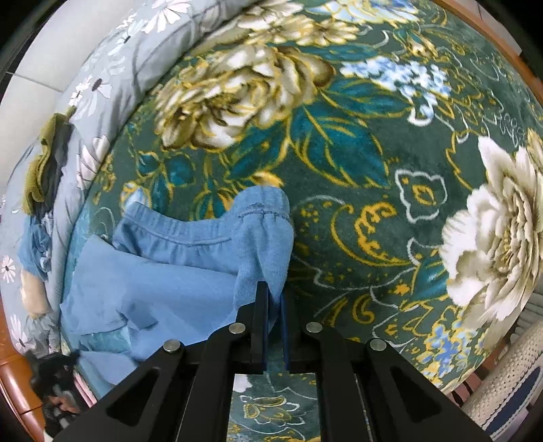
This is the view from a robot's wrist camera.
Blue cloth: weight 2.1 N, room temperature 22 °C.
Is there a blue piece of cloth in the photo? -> Yes, there is.
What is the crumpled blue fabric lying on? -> It is lying on a dark green fabric with a floral print.
Is the spot at pixel <205, 309> at less than 9 cm from the camera? (Y/N) -> N
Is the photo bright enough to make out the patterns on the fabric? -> Yes, it's well lit
What's the z-distance of the floral teal bedspread located at <356, 177> from the camera? [centimeters] Round it. -> Roughly 16 cm
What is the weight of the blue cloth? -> 2.1 N
Which lies at the greater depth: the spot at pixel <282, 240> or the spot at pixel <272, 82>? -> The spot at pixel <272, 82>
